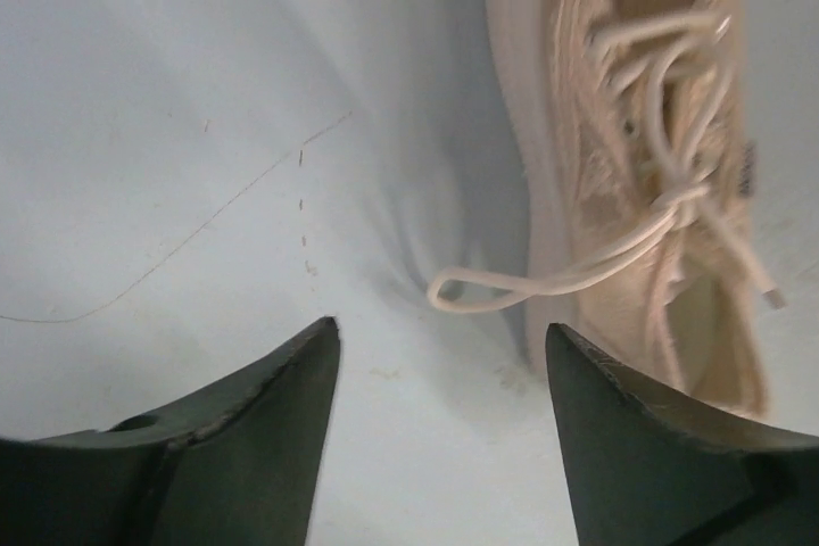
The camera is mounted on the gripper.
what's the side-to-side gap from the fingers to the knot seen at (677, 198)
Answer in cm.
8.1 cm to the right to line up with the knot seen at (677, 198).

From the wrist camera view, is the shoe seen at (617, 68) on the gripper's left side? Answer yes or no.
no

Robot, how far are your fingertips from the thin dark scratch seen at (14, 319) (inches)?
The fingertips are 6.9 in from the thin dark scratch seen at (14, 319).

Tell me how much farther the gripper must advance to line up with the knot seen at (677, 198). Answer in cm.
I'd say 4.4 cm.

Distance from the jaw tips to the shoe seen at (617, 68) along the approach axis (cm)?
About 8.3 cm, forward only.

